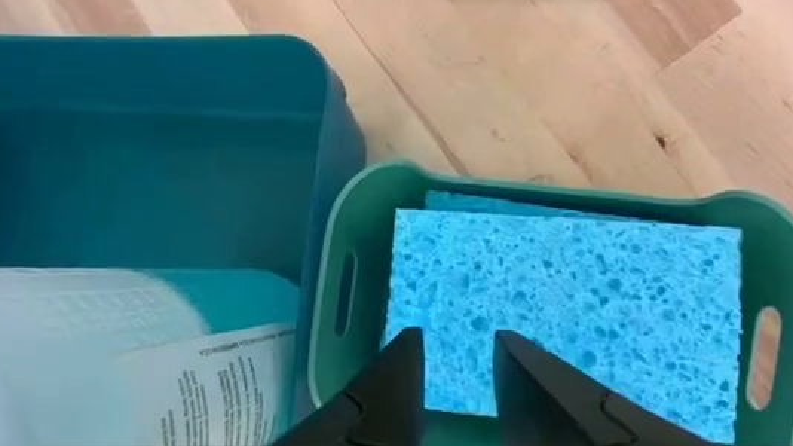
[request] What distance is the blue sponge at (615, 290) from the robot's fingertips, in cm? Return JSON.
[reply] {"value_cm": 5.9}
